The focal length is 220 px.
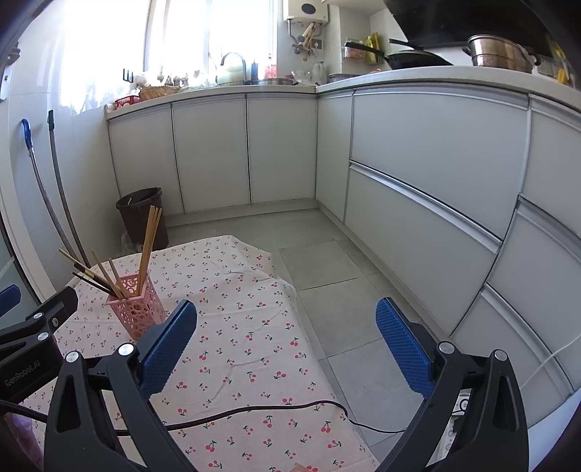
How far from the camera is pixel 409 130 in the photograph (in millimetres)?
542

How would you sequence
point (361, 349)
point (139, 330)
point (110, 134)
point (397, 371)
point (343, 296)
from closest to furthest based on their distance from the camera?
point (139, 330)
point (397, 371)
point (361, 349)
point (343, 296)
point (110, 134)

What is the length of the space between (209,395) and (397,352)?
286mm

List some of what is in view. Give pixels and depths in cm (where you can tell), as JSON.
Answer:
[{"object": "holder", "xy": [136, 310], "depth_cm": 29.0}, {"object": "black cable", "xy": [254, 408]}]

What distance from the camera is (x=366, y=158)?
0.793 m

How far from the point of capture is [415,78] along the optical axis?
0.421 metres

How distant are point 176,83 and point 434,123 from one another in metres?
1.714

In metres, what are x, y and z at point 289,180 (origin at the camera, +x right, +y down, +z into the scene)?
(0.019, -0.353, 1.295)

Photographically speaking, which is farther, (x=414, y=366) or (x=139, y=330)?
(x=139, y=330)

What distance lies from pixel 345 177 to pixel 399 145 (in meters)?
0.398

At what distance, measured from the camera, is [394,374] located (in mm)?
491

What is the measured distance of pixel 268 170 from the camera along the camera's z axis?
1231 mm

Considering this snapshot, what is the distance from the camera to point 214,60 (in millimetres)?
1230

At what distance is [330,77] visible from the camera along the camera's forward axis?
0.990 m

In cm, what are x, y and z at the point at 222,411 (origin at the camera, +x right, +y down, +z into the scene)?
(-8.7, 23.3, 22.8)

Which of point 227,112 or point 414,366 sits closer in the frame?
point 414,366

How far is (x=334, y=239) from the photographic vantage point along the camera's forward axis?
113.1 cm

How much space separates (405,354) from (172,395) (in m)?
0.326
